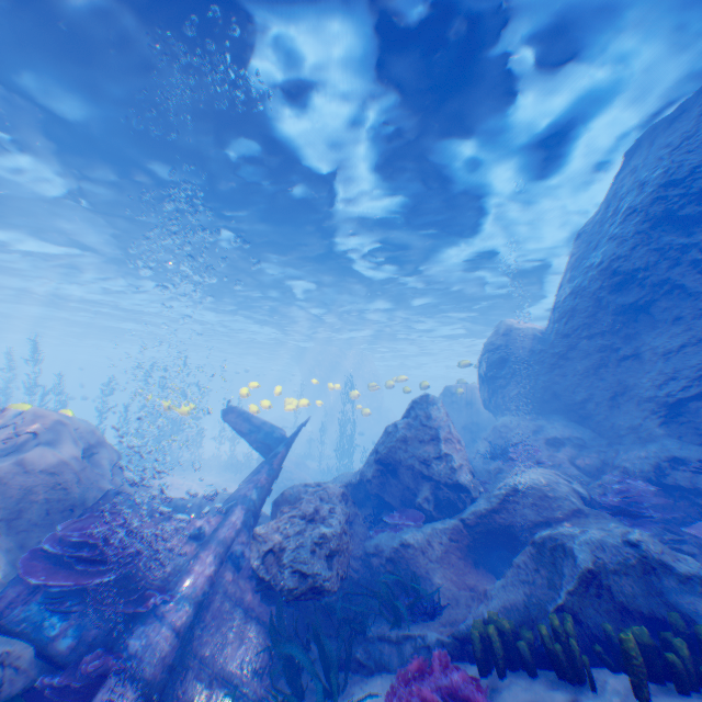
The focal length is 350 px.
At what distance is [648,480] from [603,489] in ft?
3.17

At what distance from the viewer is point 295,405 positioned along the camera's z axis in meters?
18.2

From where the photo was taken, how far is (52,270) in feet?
76.4

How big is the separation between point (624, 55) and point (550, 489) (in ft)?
32.7

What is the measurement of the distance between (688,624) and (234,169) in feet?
50.7

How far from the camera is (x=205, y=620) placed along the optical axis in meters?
6.40

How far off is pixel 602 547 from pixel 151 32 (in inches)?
536

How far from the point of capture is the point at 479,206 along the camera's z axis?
13805 mm

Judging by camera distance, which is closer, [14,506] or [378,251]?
[14,506]

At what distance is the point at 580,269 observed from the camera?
425 inches

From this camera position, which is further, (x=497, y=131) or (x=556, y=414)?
(x=556, y=414)

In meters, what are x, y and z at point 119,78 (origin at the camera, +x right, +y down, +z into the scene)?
(-6.09, -7.15, 9.21)

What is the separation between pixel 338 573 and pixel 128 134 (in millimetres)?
13692

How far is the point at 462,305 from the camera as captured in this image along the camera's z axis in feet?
84.1

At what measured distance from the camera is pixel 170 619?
597 centimetres

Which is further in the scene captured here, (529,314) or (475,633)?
(529,314)

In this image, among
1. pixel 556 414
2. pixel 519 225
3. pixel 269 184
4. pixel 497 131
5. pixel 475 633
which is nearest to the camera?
pixel 475 633

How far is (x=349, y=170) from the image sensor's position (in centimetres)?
1219

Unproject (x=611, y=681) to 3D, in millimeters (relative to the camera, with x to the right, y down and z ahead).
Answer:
(3053, 3875, 4113)

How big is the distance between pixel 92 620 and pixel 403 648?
203 inches

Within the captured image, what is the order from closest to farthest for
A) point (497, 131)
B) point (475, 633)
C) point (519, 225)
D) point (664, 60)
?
point (475, 633) < point (664, 60) < point (497, 131) < point (519, 225)

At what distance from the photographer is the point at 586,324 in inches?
420

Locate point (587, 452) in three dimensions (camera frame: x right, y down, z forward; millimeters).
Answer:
(6724, 2886, 9984)
